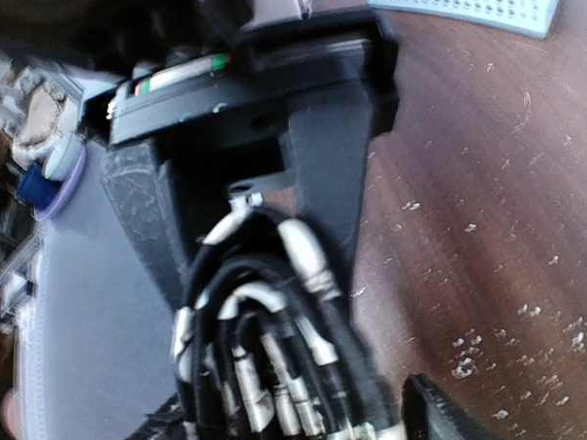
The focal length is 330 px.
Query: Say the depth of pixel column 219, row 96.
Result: 77 millimeters
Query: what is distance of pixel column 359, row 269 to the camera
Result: 258 millimeters
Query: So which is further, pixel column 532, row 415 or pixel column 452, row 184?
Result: Pixel column 452, row 184
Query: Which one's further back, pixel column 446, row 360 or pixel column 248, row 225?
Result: Pixel column 446, row 360
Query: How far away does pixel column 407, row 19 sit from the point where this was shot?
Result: 375 millimeters
